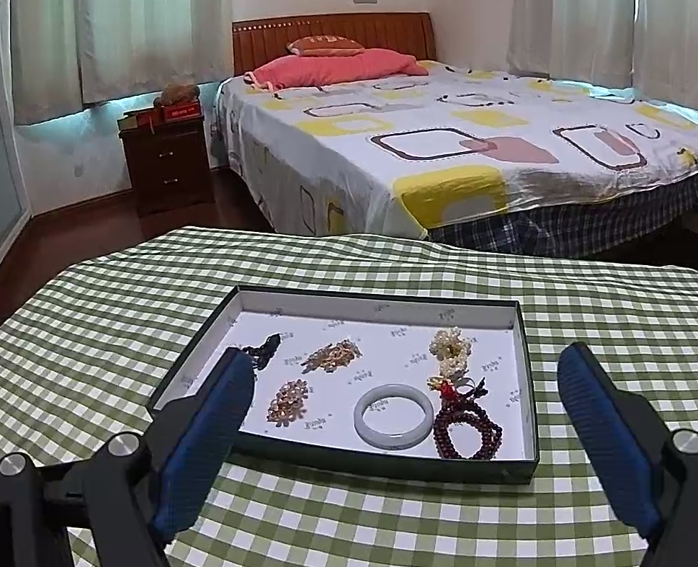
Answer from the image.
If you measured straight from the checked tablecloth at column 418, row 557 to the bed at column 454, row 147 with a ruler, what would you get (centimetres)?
78 cm
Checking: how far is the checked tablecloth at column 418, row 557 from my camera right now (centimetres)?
26 cm
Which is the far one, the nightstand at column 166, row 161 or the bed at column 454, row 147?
the nightstand
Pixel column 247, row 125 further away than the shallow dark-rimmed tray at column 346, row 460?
yes
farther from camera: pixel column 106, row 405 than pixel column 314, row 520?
yes
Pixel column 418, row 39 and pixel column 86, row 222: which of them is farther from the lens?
pixel column 418, row 39
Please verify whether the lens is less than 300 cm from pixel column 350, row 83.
yes
